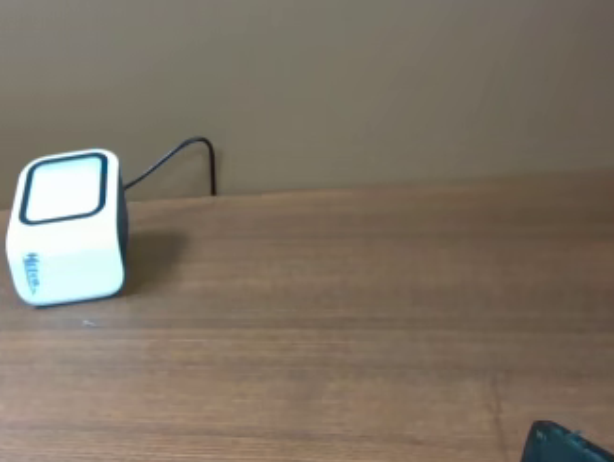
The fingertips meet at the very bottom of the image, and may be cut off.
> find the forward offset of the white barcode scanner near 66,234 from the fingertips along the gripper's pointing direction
Approximately 35.6 cm.
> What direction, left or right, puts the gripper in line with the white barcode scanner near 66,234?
Left, judging by the image.
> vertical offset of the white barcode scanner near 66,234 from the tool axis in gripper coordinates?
You'd move 13.3 cm down.
